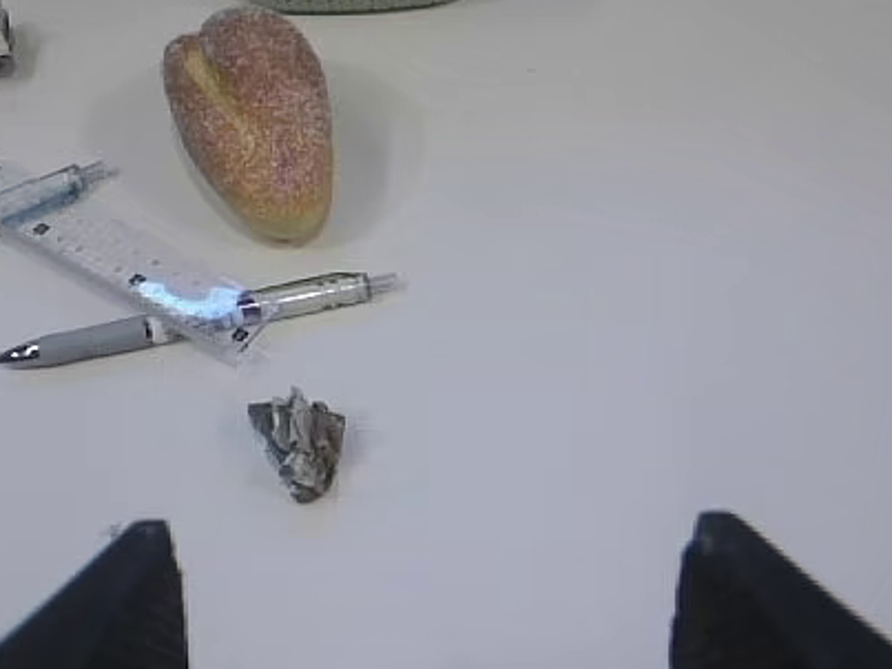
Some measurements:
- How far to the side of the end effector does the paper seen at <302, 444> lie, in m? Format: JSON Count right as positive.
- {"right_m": -0.036}
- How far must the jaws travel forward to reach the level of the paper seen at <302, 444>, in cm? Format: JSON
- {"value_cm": 21.1}
